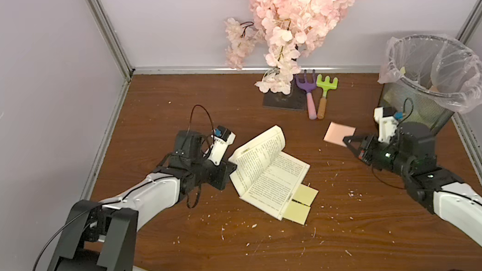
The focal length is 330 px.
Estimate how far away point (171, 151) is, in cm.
72.7
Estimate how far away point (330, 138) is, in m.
0.880
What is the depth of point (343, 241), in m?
0.854
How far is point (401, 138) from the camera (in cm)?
67.4
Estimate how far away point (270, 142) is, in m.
0.935
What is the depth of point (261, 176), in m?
0.956
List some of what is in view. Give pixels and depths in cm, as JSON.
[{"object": "purple fork pink handle", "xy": [307, 85], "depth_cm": 118.4}, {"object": "green rake wooden handle", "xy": [326, 84], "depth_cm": 117.8}, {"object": "clear plastic bin liner", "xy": [442, 69], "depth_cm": 95.7}]
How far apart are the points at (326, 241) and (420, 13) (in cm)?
76.4
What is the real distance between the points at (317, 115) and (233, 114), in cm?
27.5
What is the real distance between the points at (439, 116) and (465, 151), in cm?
22.7
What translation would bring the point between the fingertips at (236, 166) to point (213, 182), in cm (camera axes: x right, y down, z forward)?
-4.8, 2.3, -8.8
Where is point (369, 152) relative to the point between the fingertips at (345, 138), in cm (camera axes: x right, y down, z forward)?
3.0, 1.9, -9.9
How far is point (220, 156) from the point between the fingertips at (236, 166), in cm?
10.7
